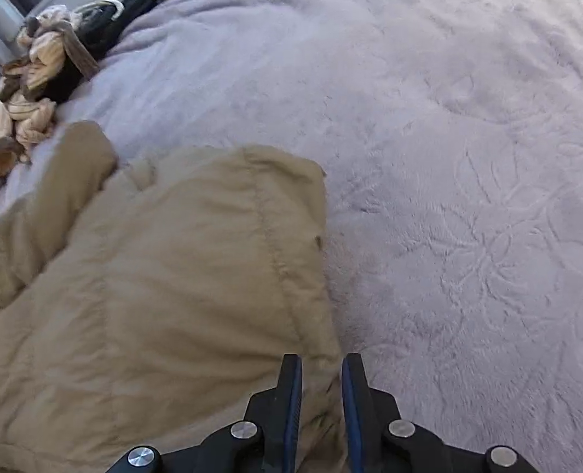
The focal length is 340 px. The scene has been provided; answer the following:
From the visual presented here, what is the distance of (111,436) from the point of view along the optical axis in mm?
119

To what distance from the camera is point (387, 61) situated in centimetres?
22.4

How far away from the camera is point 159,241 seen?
6.17 inches

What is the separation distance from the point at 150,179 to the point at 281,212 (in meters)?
0.112

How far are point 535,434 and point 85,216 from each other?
29.1 centimetres

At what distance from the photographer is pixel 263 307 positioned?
5.15 inches

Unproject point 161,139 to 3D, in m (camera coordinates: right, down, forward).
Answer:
(-0.116, -0.089, 0.278)

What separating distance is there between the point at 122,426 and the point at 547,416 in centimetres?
18.6

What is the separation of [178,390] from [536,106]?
0.245 metres

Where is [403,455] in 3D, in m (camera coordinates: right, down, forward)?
(0.025, 0.049, 0.062)

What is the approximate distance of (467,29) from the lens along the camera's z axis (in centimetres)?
21.2

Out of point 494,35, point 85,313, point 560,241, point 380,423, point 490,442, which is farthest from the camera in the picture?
point 494,35

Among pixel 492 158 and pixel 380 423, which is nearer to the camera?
pixel 380 423

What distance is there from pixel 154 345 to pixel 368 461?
0.103 metres

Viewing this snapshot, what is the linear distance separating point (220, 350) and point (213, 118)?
199 mm

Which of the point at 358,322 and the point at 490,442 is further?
the point at 358,322

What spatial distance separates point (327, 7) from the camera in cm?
31.4

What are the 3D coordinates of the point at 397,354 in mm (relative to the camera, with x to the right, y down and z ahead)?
(46, 51, 135)

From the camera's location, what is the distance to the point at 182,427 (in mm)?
118

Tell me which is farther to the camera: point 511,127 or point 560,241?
point 511,127

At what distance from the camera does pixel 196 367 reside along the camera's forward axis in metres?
0.125

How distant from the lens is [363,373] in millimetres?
94

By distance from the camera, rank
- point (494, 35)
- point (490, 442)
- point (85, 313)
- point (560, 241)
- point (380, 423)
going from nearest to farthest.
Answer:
point (380, 423)
point (490, 442)
point (560, 241)
point (85, 313)
point (494, 35)
